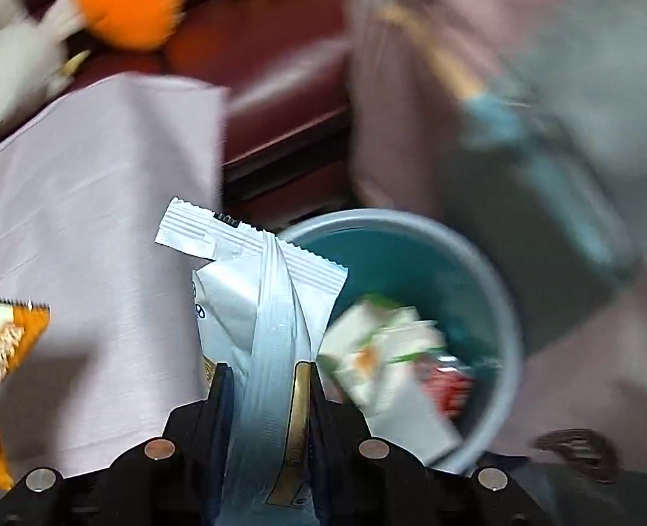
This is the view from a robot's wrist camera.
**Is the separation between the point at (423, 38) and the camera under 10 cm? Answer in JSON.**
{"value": false}

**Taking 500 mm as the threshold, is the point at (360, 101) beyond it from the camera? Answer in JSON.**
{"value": false}

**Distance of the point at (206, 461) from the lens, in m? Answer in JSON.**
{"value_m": 0.070}

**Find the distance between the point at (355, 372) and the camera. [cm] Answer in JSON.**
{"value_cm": 35.9}

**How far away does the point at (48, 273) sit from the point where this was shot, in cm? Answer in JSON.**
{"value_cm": 27.4}

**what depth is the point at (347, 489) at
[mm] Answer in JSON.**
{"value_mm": 68}

